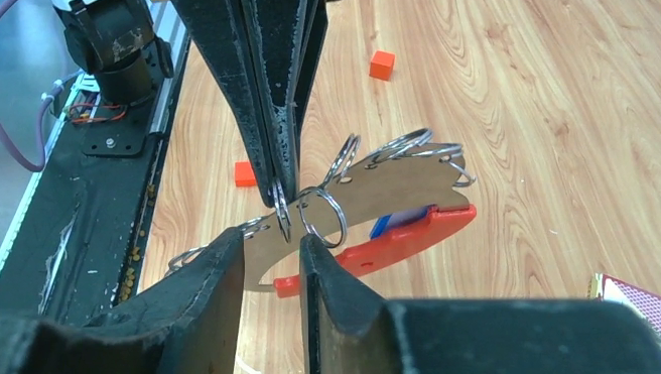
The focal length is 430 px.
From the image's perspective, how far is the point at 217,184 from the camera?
0.463m

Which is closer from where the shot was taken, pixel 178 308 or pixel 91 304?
pixel 178 308

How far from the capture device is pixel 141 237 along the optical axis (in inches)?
16.78

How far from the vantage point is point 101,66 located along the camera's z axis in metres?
0.427

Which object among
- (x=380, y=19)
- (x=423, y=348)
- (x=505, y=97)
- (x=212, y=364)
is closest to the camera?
(x=423, y=348)

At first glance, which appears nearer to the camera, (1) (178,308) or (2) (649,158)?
(1) (178,308)

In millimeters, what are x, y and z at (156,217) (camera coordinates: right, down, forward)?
(-182, 32, 436)

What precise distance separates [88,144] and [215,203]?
174 millimetres

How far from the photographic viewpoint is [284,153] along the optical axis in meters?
0.140

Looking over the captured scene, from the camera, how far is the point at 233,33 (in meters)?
0.117

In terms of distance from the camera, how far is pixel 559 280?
426 mm

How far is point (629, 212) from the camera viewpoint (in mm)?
476

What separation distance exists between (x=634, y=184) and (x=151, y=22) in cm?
54.7

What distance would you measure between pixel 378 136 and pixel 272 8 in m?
0.407

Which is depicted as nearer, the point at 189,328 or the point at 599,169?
the point at 189,328

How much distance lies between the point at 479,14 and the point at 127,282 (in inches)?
23.58

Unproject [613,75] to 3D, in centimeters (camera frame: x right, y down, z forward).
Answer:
(36.5, -14.5, 59.6)

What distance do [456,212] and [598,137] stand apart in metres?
0.460

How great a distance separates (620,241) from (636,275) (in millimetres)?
36

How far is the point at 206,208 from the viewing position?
44.6 centimetres

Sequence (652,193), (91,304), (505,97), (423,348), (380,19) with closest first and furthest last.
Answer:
(423,348) → (91,304) → (652,193) → (505,97) → (380,19)

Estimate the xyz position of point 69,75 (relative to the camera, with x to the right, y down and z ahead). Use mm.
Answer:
(-351, -150, 545)

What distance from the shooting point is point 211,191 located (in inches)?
18.05
